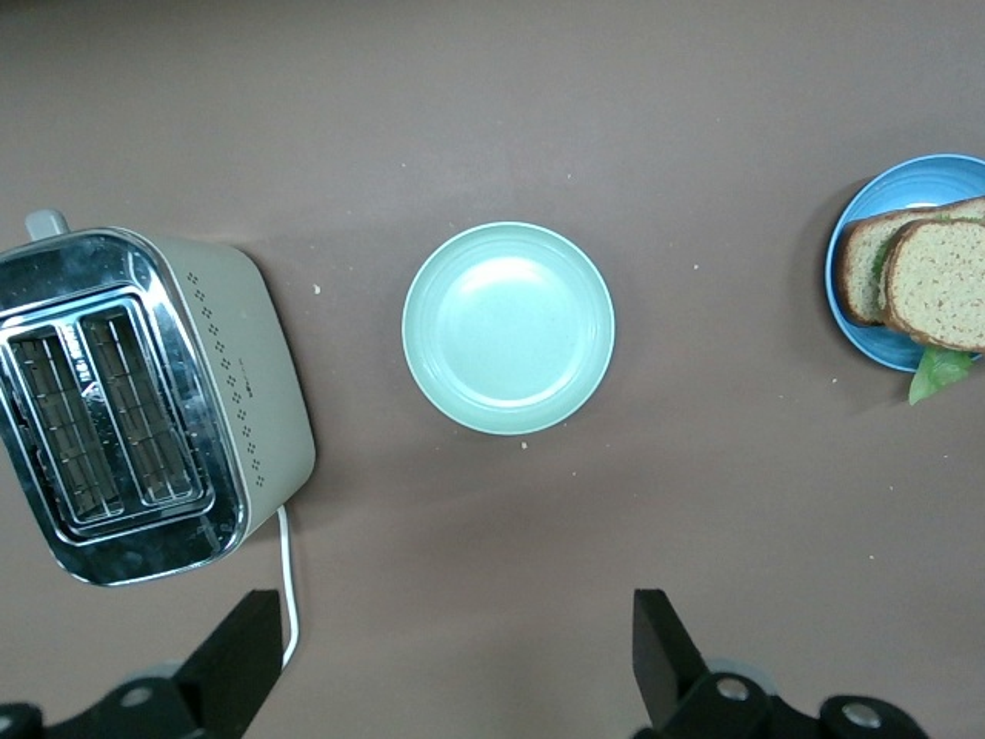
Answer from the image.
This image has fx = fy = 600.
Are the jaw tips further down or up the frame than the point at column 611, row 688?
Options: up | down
up
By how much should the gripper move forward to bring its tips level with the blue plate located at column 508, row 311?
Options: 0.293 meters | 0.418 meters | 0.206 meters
0.418 meters
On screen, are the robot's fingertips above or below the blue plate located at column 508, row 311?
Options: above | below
below
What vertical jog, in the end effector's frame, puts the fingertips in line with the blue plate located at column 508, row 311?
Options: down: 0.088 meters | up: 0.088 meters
up: 0.088 meters
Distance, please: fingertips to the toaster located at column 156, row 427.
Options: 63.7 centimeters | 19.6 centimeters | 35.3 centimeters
35.3 centimeters
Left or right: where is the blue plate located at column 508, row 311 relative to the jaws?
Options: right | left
right
